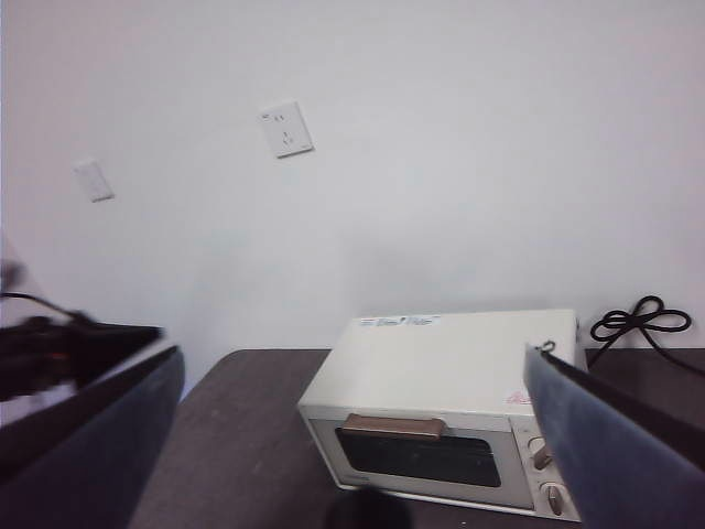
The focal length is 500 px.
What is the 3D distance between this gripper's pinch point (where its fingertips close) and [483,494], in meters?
0.611

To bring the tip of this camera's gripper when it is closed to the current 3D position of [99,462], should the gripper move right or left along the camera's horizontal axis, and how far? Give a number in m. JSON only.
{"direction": "left", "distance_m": 0.048}

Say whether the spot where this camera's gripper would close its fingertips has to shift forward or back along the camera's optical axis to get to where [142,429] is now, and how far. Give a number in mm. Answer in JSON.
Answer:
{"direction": "back", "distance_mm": 29}

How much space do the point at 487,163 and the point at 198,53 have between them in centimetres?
55.4

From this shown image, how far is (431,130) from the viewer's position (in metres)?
0.814

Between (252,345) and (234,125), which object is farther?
(252,345)

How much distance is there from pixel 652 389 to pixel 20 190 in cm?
145.8

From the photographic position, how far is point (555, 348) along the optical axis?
0.629 m

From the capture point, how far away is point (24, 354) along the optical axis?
1.368ft

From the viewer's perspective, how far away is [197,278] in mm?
1200

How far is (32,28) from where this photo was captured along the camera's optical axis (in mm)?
1005

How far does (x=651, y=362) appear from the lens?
2.717ft

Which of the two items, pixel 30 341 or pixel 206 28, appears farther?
pixel 206 28

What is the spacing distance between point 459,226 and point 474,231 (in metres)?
0.027

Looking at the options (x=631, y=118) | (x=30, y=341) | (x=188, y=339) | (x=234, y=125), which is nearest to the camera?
(x=30, y=341)

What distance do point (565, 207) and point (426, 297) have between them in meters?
0.312

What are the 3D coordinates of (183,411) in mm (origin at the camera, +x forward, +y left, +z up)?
(1107, 395, -330)

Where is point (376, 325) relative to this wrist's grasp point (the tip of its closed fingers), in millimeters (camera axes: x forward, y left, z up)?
(672, -24, -76)

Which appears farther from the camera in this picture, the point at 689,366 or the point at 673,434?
the point at 689,366

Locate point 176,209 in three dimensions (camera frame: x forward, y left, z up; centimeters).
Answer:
(111.6, 41.4, 11.9)

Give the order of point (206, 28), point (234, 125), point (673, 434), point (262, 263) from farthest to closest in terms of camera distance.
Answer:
point (262, 263) > point (234, 125) > point (206, 28) > point (673, 434)

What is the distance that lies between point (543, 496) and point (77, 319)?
555 millimetres

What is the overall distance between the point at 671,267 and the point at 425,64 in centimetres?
49.5

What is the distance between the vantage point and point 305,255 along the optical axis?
1.044 metres

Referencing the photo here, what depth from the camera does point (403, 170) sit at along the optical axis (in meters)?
0.868

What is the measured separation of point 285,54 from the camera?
0.845 metres

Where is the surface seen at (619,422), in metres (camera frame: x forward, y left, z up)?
(0.094, -0.049, -0.030)
